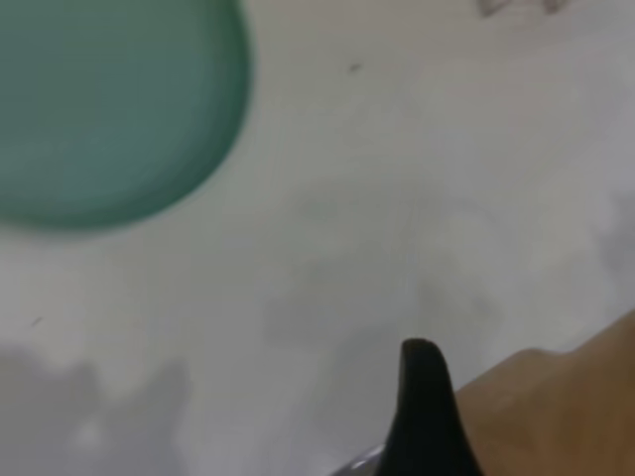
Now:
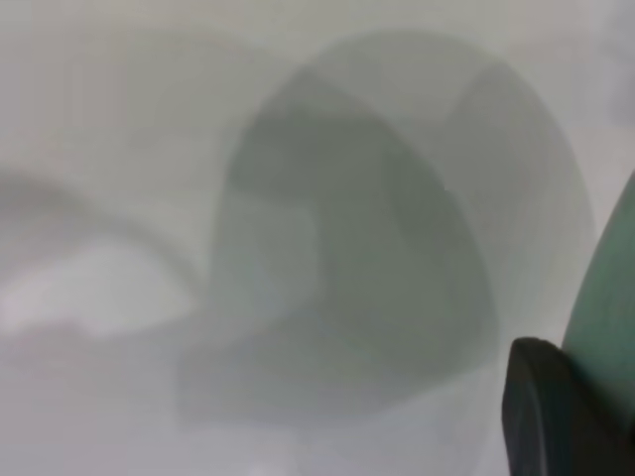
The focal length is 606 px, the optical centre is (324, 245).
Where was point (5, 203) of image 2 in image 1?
out of view
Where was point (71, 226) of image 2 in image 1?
out of view
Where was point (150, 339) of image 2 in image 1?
out of view
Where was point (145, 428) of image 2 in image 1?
out of view
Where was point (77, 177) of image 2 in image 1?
out of view
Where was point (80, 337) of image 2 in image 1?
out of view
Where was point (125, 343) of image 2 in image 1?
out of view
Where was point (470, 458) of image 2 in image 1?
[219, 171]
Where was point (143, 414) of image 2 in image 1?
out of view
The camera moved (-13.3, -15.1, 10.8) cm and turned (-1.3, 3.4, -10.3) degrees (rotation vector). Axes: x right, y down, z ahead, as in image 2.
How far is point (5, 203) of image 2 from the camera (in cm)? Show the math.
In image 1: out of view, so can't triangulate
Depth ≈ 15.8 cm
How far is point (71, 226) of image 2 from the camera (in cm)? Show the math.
In image 1: out of view, so can't triangulate
Depth ≈ 16.2 cm
